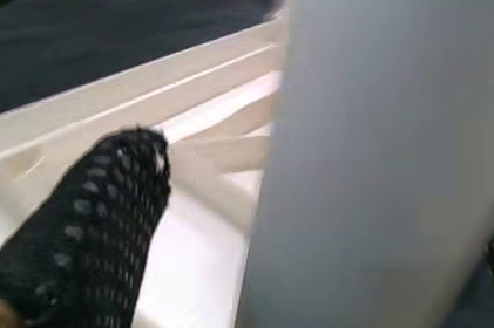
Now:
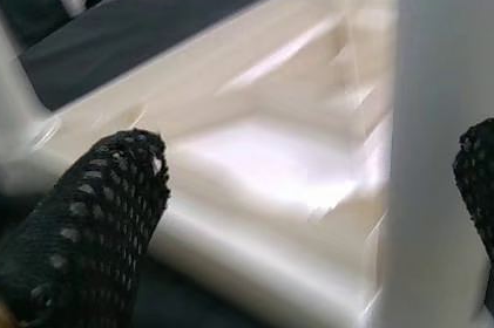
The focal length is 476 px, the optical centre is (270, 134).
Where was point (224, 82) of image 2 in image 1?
hidden
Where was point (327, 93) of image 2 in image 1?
[245, 174]
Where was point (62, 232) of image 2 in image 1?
on the gripper
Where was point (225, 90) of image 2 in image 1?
hidden
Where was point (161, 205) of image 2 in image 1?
on the gripper
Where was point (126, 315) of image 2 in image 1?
on the gripper
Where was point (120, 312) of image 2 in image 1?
on the gripper
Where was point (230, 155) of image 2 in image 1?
hidden
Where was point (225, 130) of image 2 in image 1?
hidden
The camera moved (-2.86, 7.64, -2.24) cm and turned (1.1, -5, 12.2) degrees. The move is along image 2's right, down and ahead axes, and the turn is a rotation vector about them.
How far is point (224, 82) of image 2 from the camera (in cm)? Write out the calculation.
Match in image 1: hidden, so can't triangulate
Estimated depth ≈ 45.6 cm
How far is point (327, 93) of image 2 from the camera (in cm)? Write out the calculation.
Match in image 1: (245, 174)
Lens distortion: small
Corrected for the turn = (245, 174) rotated by (-1.1, 5, -12.2) degrees = (296, 183)
Shift in y = 183 − 93 = 90 px
Pixels from centre = 183 − 134 = 49 px
Depth = (focal length × move down − pixels from centre × move ahead) ÷ shift = (476 × 7.64 − 49 × (-2.24)) ÷ 90 = (3636.64 − (-109.76)) ÷ 90 = 3746.4 ÷ 90 = 41.6 cm
